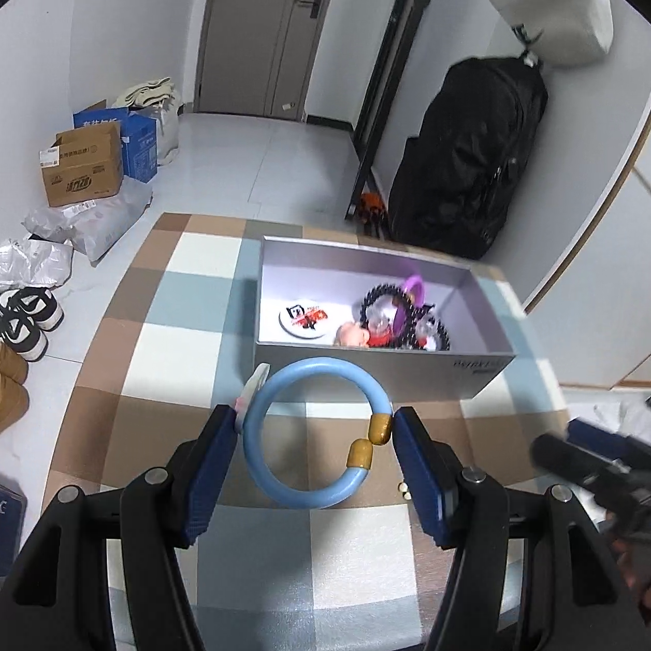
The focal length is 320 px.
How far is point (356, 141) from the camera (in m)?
1.878
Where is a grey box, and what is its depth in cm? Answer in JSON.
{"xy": [332, 275], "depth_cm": 25.0}
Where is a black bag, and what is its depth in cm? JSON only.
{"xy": [459, 174], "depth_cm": 43.2}
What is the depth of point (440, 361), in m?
0.187
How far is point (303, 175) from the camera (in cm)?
137.9
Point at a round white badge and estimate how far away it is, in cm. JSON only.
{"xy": [303, 319], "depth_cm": 25.0}
